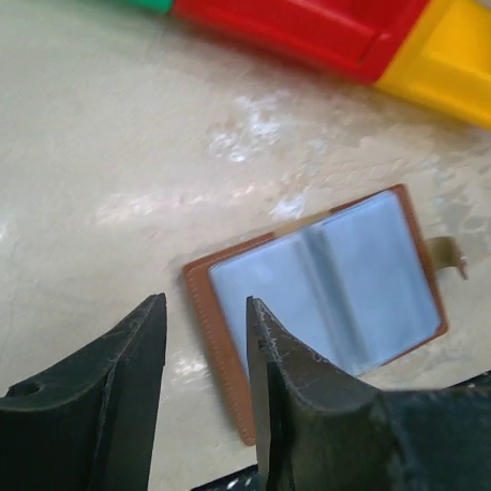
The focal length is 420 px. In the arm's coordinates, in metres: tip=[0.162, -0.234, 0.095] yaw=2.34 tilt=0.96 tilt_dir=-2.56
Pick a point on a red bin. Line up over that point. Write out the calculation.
Red bin: at (343, 24)
Going straight down, the gripper lands at: (169, 295)
Error right in the picture: about 0.079 m
Error up in the picture: about 0.141 m
Picture right, in the arm's axes = (cos(yaw), sin(yaw)) = (cos(2.34), sin(2.34)) = (-0.696, 0.718)
Picture up, in the arm's axes = (-sin(yaw), cos(yaw)) = (-0.718, -0.696)
Move = error right * picture right + error up * picture up = 0.079 * (-0.696, 0.718) + 0.141 * (-0.718, -0.696) = (-0.156, -0.041) m
New position = tip + move = (0.162, -0.234) + (-0.156, -0.041) = (0.006, -0.275) m
Length of the move = sqrt((-0.156)^2 + (-0.041)^2) = 0.161 m
Lined up already (within 0.02 m)? 0.161 >= 0.02, so no
